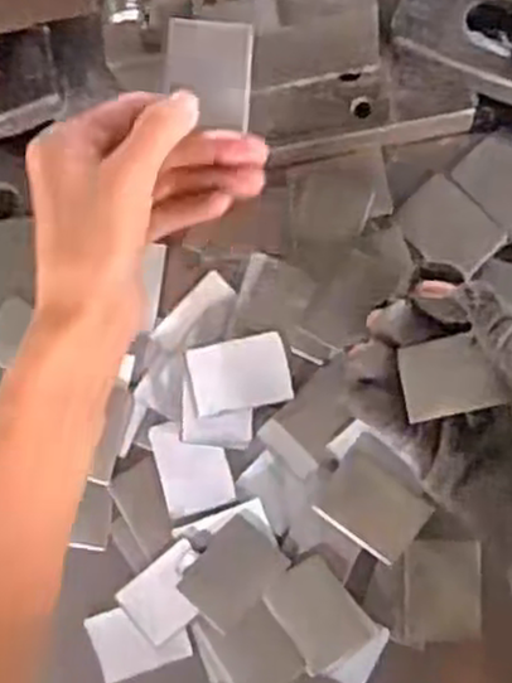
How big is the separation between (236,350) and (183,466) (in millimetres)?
63

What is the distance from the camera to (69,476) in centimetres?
34.5

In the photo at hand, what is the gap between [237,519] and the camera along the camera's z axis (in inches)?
17.27

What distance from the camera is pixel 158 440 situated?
0.452 meters

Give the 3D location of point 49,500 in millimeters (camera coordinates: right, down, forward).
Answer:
(-78, 61, 339)

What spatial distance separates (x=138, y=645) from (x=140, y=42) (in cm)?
28.1

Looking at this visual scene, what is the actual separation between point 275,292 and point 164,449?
95 mm

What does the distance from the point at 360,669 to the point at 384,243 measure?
0.207 metres

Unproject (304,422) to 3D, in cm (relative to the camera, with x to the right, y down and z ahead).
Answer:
(2.4, 4.0, 44.3)

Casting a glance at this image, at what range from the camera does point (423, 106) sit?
0.454 metres

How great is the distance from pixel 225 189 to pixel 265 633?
20.9 centimetres

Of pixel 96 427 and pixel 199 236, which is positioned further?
pixel 199 236

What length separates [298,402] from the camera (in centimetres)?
44.5

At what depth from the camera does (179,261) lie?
47.2 cm

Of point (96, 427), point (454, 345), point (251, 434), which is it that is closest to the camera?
point (96, 427)

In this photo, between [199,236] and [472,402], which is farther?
[199,236]

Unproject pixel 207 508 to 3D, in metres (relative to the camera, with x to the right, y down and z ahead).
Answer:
(-0.024, 0.083, 0.442)

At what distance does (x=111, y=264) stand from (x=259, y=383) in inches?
4.90

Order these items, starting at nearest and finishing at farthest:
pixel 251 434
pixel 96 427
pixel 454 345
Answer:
pixel 96 427 < pixel 454 345 < pixel 251 434

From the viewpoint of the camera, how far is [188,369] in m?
0.446

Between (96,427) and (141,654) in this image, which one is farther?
(141,654)

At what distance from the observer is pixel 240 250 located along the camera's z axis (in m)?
0.468

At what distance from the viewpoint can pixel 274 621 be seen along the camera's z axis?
429 mm
